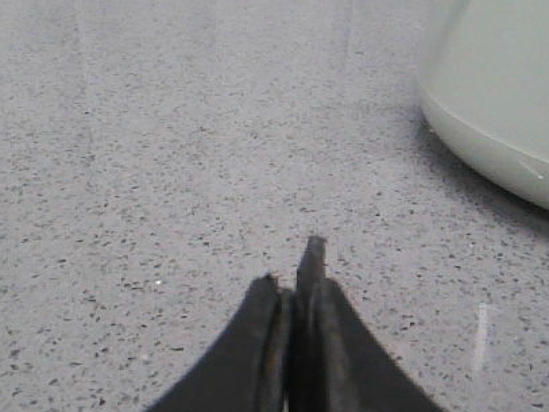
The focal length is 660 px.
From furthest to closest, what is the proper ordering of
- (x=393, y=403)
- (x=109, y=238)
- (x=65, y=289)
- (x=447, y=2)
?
(x=447, y=2) > (x=109, y=238) > (x=65, y=289) > (x=393, y=403)

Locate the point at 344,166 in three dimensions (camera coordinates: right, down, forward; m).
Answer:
(0.036, -0.020, 0.336)

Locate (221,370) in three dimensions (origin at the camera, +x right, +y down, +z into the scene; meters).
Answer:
(-0.007, 0.021, 0.087)

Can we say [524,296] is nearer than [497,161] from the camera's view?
Yes

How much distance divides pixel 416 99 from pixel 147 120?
17.5 centimetres

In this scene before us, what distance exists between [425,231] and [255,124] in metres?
0.133

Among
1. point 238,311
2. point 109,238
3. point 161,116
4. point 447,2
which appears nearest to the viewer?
point 238,311

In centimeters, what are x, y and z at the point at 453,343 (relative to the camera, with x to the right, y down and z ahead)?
(6.0, 4.6, 22.4)

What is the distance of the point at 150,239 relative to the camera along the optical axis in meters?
0.269

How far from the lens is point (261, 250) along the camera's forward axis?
0.267m

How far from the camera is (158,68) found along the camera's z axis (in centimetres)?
45.1

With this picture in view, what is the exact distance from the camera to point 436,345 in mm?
222

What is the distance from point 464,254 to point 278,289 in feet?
0.551

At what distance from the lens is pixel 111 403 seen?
196 mm

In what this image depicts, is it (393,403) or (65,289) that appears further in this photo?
(65,289)

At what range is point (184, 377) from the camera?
8.5cm

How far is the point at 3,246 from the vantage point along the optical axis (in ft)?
0.855

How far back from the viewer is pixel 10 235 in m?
0.267

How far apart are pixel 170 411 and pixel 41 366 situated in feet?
0.482

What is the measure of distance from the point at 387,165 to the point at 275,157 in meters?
0.058

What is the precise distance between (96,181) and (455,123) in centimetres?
16.8

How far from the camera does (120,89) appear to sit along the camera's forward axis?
41.1 cm

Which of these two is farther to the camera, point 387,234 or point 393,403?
point 387,234
